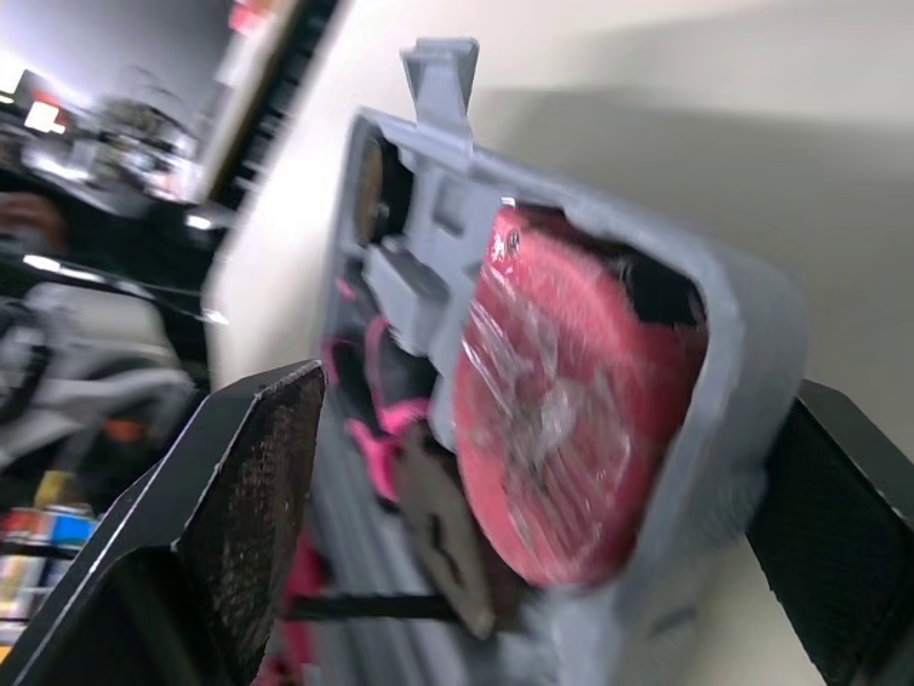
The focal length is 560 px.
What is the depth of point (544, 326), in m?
0.10
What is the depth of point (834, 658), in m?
0.07
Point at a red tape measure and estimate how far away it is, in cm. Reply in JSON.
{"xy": [571, 413], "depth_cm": 8.5}
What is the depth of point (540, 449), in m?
0.09
